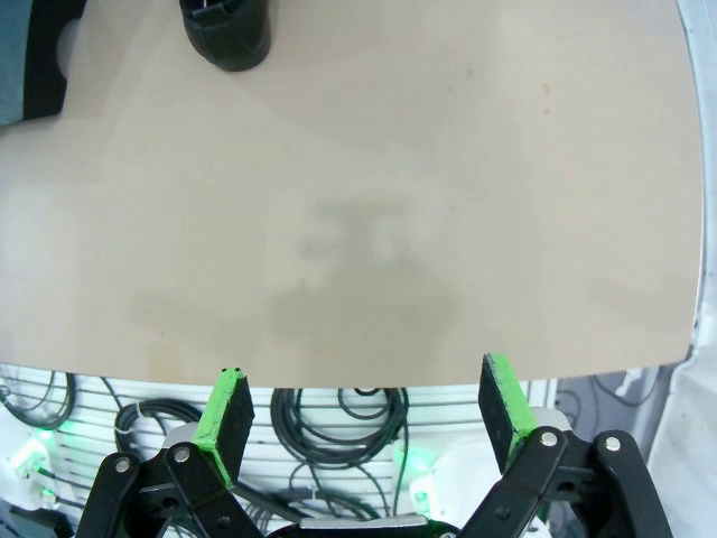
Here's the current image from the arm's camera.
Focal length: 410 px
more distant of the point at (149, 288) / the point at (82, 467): The point at (82, 467).
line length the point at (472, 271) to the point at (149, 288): 307 millimeters.
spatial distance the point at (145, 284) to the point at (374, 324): 226 millimeters.
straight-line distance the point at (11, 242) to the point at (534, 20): 623 millimeters.
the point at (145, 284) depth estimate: 360 millimeters.
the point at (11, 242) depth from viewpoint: 351 millimeters.
